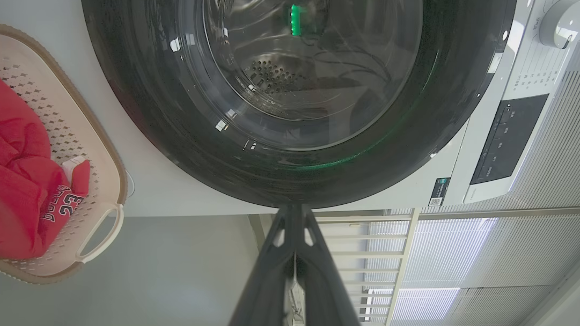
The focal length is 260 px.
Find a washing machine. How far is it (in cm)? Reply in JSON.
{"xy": [340, 95], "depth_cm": 37.1}
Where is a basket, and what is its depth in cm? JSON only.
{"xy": [64, 111], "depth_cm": 36.8}
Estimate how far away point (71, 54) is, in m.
0.338
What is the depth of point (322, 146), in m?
0.392
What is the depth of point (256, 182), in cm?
39.2
